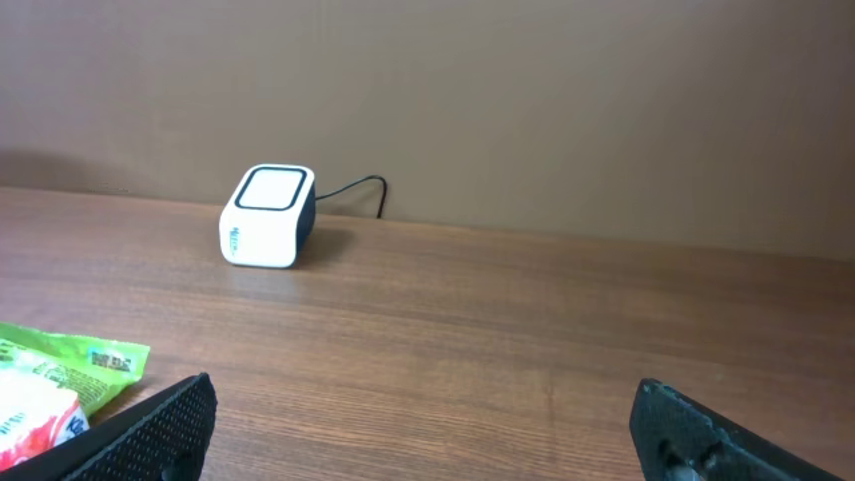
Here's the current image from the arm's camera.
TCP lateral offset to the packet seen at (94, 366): Left 25 cm
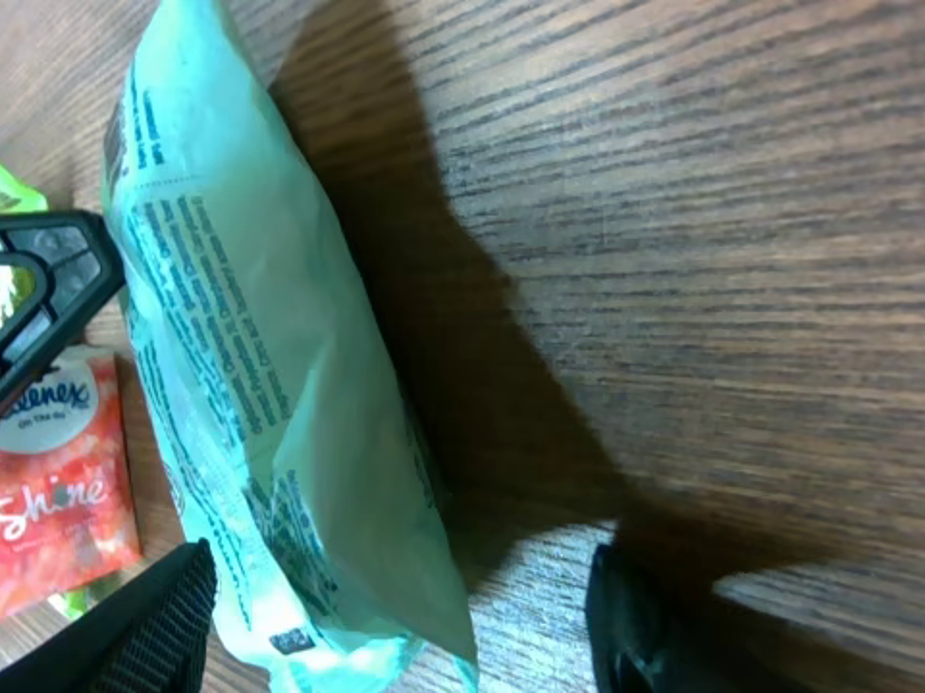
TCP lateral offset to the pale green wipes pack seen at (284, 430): Left 2 cm
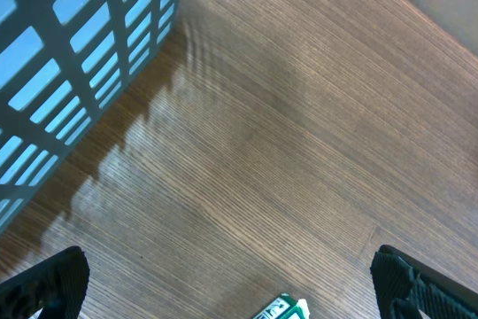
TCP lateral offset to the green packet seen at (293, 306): Right 5 cm
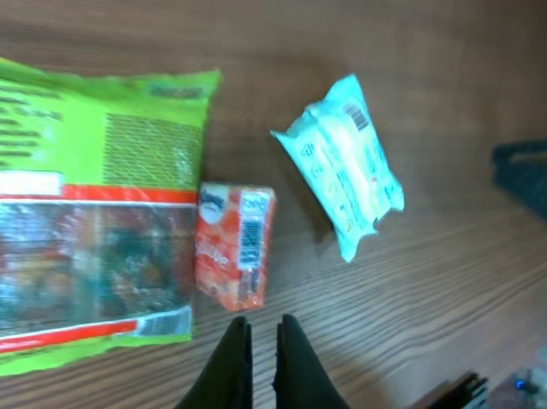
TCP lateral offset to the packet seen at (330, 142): Right 5 cm
